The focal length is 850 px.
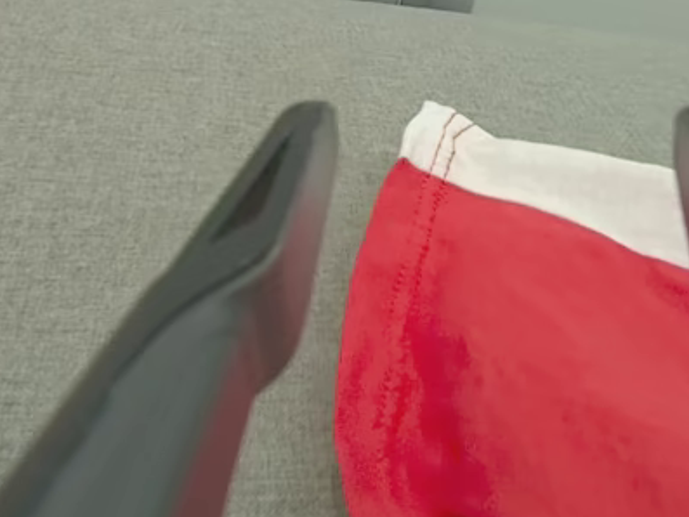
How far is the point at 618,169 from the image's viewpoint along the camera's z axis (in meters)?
0.255

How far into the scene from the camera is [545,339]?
0.671 feet

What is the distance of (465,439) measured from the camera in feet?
0.618

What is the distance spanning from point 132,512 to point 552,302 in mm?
162

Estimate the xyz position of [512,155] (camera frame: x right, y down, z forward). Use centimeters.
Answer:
(5.1, -3.1, 25.4)

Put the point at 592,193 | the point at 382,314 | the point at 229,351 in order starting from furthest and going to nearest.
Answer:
the point at 592,193 > the point at 382,314 > the point at 229,351

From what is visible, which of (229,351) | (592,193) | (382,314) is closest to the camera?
(229,351)

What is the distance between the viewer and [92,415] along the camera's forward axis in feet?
0.231

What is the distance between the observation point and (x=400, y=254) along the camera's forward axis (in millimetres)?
225

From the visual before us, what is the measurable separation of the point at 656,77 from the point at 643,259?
0.535 feet

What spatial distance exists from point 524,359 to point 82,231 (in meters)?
0.125

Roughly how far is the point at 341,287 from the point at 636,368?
82mm

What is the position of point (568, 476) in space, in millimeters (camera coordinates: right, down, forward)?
(46, 44, 180)

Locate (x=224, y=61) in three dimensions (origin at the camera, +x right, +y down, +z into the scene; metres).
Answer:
(-0.044, -0.073, 0.318)

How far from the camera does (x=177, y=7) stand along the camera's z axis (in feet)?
1.159

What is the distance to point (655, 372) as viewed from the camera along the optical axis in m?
0.205

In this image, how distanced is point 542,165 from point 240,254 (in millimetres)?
184

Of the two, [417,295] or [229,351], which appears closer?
[229,351]

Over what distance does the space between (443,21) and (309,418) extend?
0.759 ft

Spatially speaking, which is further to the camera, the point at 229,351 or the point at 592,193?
the point at 592,193

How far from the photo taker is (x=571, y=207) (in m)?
0.243

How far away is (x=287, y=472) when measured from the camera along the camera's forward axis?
0.203 m
